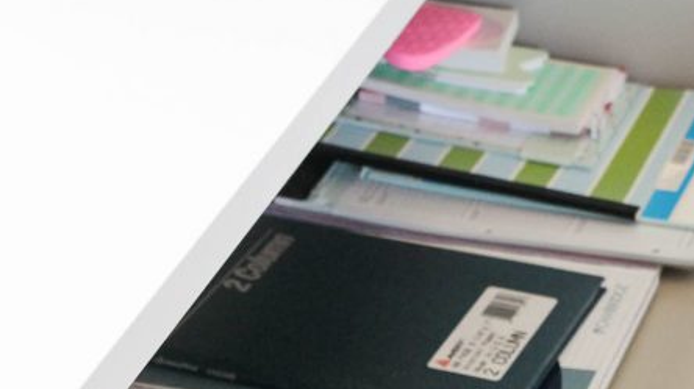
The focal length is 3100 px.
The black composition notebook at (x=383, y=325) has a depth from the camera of 1.62 metres.
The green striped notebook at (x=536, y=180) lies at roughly 1.77 metres from the camera.
